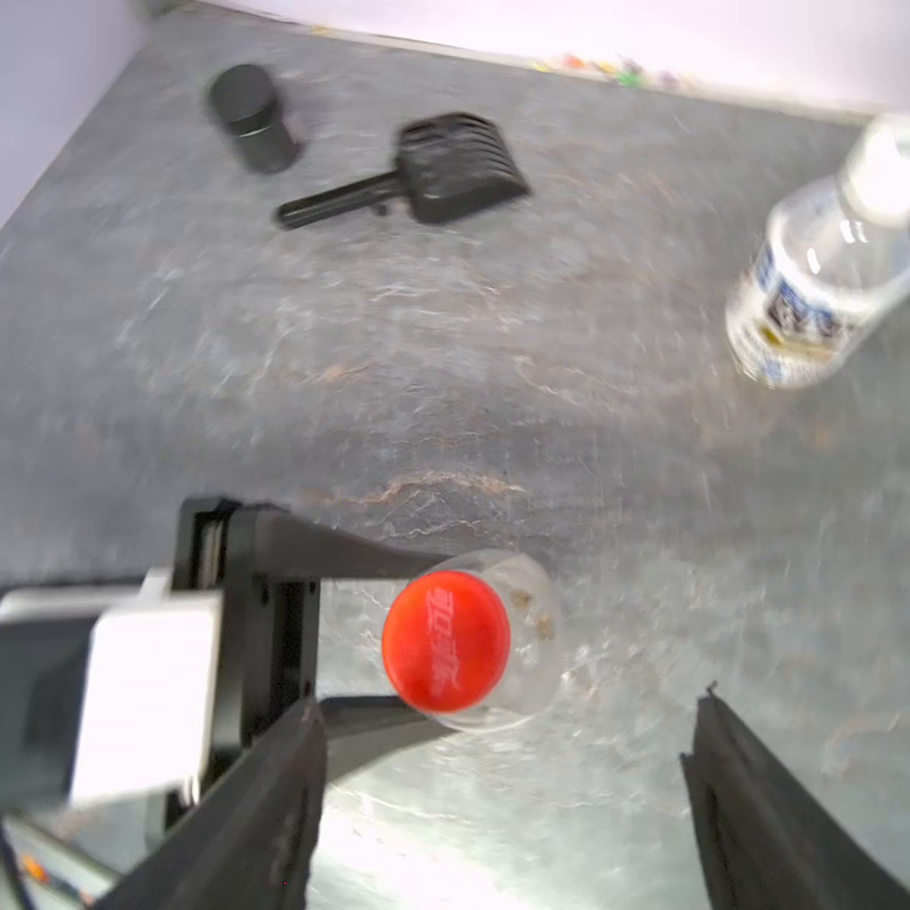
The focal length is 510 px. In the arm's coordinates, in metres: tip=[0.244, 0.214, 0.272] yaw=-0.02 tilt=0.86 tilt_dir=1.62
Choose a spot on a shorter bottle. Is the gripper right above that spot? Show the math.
Shorter bottle: pixel (830, 276)
Where the gripper would land: (538, 686)
Gap right in the picture ≈ 0.133 m
Gap up in the picture ≈ 0.158 m
Picture right, in the arm's axes = (cos(yaw), sin(yaw)) = (cos(-0.02), sin(-0.02)) = (1.000, -0.020)
Picture up, in the arm's axes = (-sin(yaw), cos(yaw)) = (0.020, 1.000)
Move = gap right × picture right + gap up × picture up = 0.133 × (1.000, -0.020) + 0.158 × (0.020, 1.000) = (0.136, 0.155) m
New position = tip + move = (0.244, 0.214) + (0.136, 0.155) = (0.380, 0.369) m
Distance to move = √(0.136² + 0.155²) = 0.206 m
Lined up (within 0.02 m)? 0.206 ≥ 0.02, so no
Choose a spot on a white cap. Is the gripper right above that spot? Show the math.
White cap: pixel (896, 175)
Where the gripper would land: (538, 686)
Gap right in the picture ≈ 0.142 m
Gap up in the picture ≈ 0.170 m
Picture right, in the arm's axes = (cos(yaw), sin(yaw)) = (cos(-0.02), sin(-0.02)) = (1.000, -0.020)
Picture up, in the arm's axes = (-sin(yaw), cos(yaw)) = (0.020, 1.000)
Move = gap right × picture right + gap up × picture up = 0.142 × (1.000, -0.020) + 0.170 × (0.020, 1.000) = (0.145, 0.167) m
New position = tip + move = (0.244, 0.214) + (0.145, 0.167) = (0.389, 0.381) m
Distance to move = √(0.145² + 0.167²) = 0.221 m
Lined up (within 0.02 m)? 0.221 ≥ 0.02, so no
